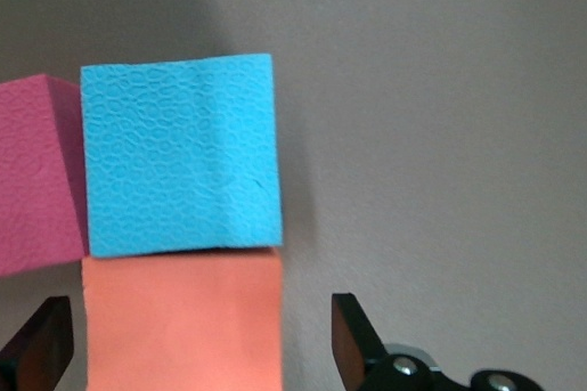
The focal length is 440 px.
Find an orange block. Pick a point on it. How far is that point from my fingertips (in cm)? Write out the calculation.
Where the fingertips would meet: pixel (202, 301), depth ≈ 16.4 cm
Orange block: pixel (185, 339), depth ≈ 13.3 cm
Ahead = object depth - fingertip depth = 13.3 - 16.4 = -3.1 cm
Right of the fingertips ≈ -0.3 cm
Down from the fingertips ≈ 0.0 cm
Distance = √(ahead² + right² + down²) = √((-3.1)² + (-0.3)² + 0.0²) = 3.1 cm
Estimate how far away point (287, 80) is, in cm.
19.8
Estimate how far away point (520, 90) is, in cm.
19.8
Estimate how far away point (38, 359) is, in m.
0.122
